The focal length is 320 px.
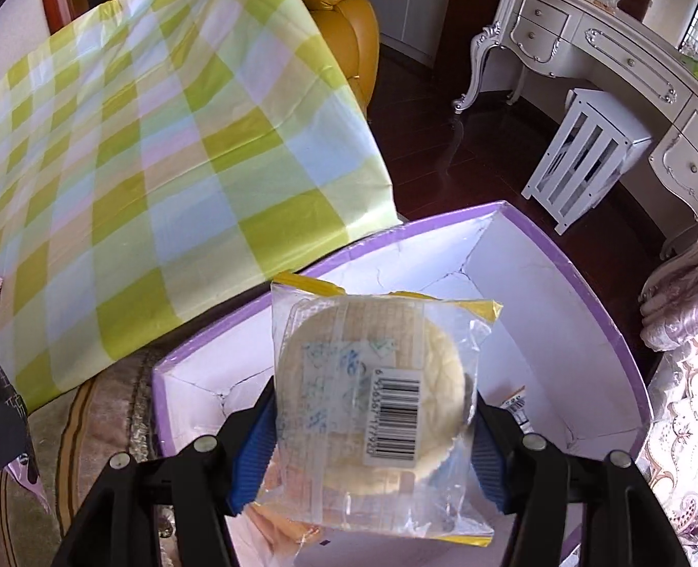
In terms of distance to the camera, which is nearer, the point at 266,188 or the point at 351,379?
the point at 351,379

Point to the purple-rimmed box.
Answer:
[560,315]

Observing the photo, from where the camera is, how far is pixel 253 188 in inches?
7.94

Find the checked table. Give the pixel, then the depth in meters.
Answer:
[167,134], 0.237 meters

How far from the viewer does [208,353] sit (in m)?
0.20

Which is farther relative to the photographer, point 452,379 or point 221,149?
point 221,149

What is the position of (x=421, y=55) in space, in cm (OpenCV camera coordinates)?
(40.2, -138.8, 150.9)

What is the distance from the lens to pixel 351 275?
233 millimetres

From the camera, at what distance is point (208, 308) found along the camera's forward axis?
0.17 metres

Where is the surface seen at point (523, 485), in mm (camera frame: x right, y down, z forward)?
(43, 50, 58)

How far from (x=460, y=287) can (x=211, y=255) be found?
25.2 cm

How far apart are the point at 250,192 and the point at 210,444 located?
0.17 meters

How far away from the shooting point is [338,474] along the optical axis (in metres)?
0.08

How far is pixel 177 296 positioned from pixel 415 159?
1.12 m

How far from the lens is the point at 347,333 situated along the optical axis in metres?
0.10

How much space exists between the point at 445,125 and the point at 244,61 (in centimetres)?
125.2

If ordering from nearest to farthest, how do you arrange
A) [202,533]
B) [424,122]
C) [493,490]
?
[202,533] < [493,490] < [424,122]

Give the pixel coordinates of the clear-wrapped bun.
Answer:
(372, 391)

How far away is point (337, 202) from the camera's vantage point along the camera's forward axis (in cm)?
19.6

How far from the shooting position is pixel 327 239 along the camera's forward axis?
18.9cm
